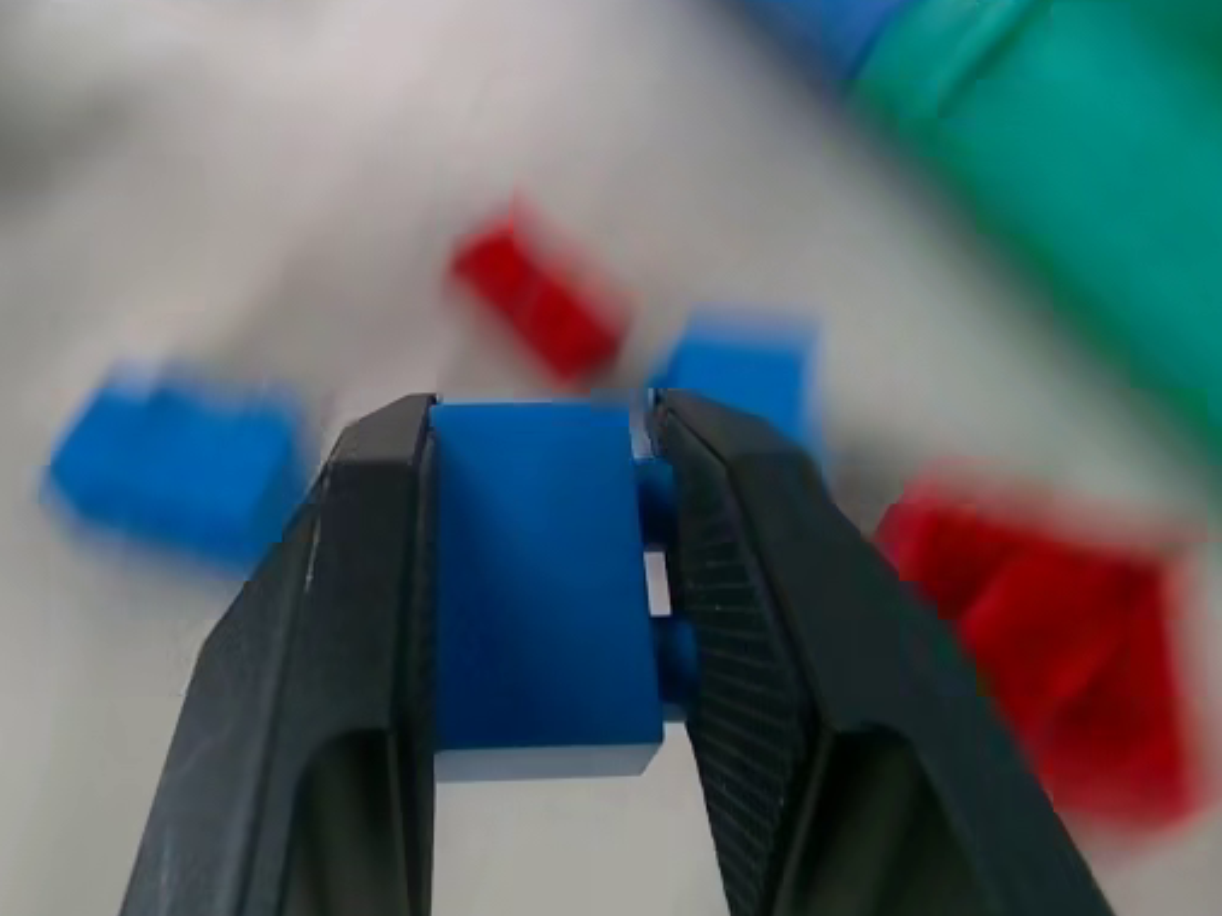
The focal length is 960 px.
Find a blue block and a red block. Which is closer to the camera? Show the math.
Blue block: at (548, 673), depth ≈ 8.2 cm
Red block: at (531, 278), depth ≈ 17.3 cm
Compare the depths: 8.2 < 17.3
Closer to the camera: blue block
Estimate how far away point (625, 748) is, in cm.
8.0
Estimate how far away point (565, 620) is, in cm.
8.4
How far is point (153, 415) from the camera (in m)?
0.151
